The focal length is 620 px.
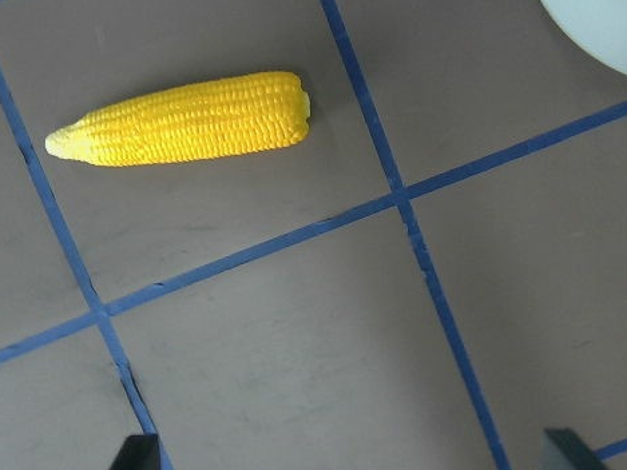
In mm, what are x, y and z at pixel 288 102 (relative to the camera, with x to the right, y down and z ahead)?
(-16, -85, 394)

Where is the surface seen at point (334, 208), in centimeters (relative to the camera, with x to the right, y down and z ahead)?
(1.5, -1.9, 44.9)

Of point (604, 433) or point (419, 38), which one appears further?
point (604, 433)

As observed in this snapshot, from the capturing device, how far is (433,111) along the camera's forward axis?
0.440 meters

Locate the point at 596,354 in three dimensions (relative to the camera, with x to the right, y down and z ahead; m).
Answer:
(0.209, 0.088, 0.464)

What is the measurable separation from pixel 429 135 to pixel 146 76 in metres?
0.207

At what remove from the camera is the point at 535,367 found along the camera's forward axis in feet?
1.527

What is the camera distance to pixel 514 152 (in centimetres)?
44.4

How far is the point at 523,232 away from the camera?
0.452 meters

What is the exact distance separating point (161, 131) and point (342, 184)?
133 millimetres

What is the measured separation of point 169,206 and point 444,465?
0.933 ft

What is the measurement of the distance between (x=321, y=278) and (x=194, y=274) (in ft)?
0.307

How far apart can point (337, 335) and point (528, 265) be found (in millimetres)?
149

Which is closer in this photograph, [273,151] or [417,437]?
[273,151]

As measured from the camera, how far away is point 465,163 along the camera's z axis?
0.445 meters

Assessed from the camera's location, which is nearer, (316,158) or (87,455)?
(316,158)

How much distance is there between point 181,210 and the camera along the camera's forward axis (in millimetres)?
449

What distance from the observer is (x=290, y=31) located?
0.433m

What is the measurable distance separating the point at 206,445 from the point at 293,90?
0.897 ft

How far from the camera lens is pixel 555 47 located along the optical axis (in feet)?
1.427

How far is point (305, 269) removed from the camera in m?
0.455
